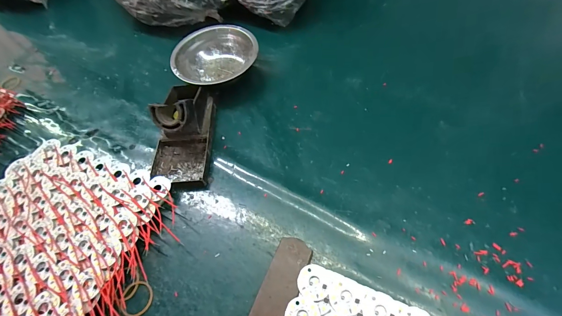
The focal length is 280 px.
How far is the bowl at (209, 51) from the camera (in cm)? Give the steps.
Opposite edges: (170, 69), (257, 40)
True size: about 14.4 cm
Size in the image = sqrt((257 - 170)^2 + (69 - 40)^2) = 92 px
Distance = focal length * true size / size in the image = 280 * 14.4 / 92 = 43.8 cm
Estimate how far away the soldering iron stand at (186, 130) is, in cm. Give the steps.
Opposite edges: (181, 85), (181, 188)
True size: about 13.1 cm
Size in the image = 188 - 85 = 103 px
Distance = focal length * true size / size in the image = 280 * 13.1 / 103 = 35.6 cm
